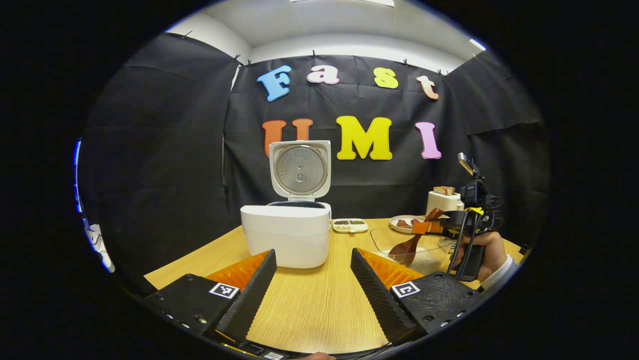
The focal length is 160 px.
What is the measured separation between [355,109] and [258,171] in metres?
0.773

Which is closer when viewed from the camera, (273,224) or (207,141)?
(273,224)

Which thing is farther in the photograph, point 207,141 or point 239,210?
point 239,210

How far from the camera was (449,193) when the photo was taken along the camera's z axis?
1.929ft

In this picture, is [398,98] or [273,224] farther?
[398,98]

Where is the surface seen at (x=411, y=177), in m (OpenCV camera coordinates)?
(0.602, -0.046, 0.926)

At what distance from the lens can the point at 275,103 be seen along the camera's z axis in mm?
935

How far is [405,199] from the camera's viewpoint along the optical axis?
944mm

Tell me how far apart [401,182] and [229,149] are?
45.48 inches

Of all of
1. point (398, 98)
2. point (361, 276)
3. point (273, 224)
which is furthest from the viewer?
point (398, 98)

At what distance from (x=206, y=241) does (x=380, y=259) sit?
1040 mm

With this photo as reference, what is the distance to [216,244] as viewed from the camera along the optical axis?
484 mm

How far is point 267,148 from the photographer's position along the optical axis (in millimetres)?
965

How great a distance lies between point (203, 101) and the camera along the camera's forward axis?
664mm

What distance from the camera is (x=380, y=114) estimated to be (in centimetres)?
90.3

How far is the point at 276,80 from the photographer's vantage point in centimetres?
91.0

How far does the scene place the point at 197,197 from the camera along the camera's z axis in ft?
2.380

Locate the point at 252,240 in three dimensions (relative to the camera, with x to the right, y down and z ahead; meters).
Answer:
(-0.171, 0.166, 0.363)

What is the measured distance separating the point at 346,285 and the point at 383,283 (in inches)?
12.04

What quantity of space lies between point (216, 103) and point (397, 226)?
1.339 metres

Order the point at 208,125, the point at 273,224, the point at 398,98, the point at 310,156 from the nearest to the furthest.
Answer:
the point at 273,224 → the point at 310,156 → the point at 208,125 → the point at 398,98

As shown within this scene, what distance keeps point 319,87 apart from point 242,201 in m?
1.019

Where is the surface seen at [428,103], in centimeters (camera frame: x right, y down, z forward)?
(81.4, -68.0, 84.3)
